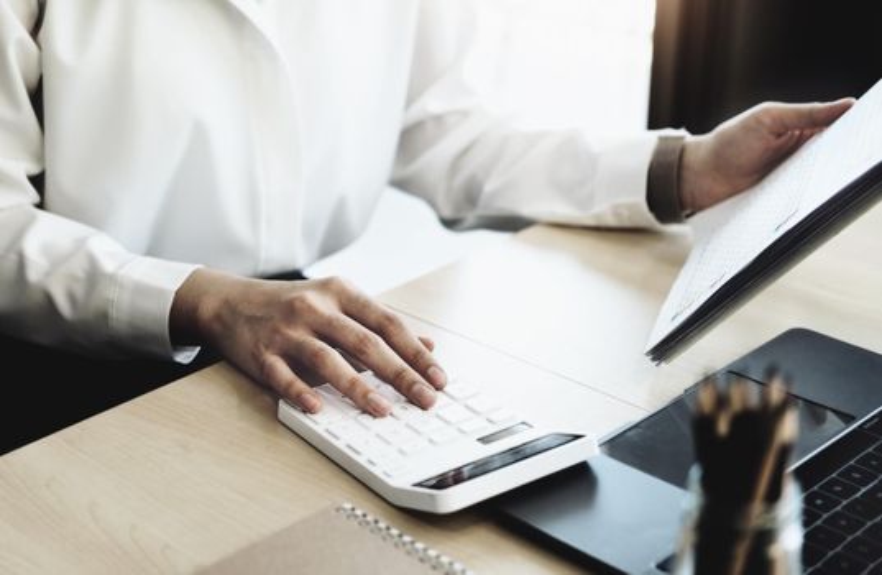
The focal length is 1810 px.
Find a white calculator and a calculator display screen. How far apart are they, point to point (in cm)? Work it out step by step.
White calculator: pixel (436, 444), depth ~ 113.5 cm
Calculator display screen: pixel (496, 460), depth ~ 111.0 cm
Difference in the image plane ~ 3.8 cm
Depth difference = 113.5 - 111.0 = 2.5 cm
Total distance = sqrt(difference in the image plane**2 + depth difference**2) = sqrt(3.8**2 + 2.5**2) = 4.5 cm
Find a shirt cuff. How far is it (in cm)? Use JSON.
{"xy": [148, 306], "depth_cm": 135.3}
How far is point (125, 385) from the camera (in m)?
1.498
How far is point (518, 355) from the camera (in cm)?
129.7
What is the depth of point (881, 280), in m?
1.435
